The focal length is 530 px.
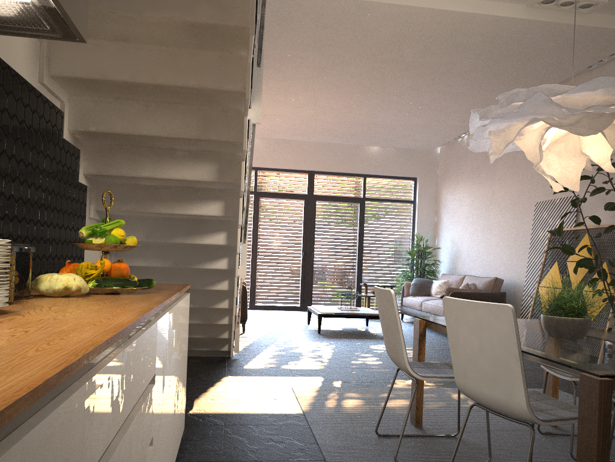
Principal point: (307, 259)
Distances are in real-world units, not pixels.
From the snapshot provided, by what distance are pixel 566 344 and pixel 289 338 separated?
4892 mm

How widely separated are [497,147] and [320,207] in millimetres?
8436

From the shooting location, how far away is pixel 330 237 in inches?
440

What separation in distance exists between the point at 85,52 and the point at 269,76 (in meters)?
4.83

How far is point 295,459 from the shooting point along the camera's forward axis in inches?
111

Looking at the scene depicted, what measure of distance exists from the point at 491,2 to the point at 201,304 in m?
3.85

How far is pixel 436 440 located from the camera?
319 cm

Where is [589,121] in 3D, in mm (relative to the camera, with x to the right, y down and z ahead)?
(1227, -604, 2314)

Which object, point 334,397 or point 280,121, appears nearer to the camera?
point 334,397

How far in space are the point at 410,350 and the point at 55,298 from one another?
5.27m

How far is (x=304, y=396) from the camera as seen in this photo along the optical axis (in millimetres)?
4087

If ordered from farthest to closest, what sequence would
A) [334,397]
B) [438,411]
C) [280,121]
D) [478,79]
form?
[280,121]
[478,79]
[334,397]
[438,411]

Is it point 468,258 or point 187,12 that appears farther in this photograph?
point 468,258

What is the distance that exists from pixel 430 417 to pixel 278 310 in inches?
293

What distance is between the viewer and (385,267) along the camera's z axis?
37.2 feet

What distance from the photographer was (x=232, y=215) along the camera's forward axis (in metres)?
3.30

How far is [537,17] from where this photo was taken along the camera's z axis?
199 inches

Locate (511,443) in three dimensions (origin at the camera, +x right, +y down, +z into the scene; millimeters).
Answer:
(1231, 1098, 3200)

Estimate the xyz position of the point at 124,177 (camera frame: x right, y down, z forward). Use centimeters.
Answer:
(-101, -46, 294)

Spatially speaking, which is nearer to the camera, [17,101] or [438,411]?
[17,101]

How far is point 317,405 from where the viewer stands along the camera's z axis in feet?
12.6

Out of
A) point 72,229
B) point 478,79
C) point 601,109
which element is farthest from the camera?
point 478,79

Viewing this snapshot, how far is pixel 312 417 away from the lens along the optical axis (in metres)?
3.55
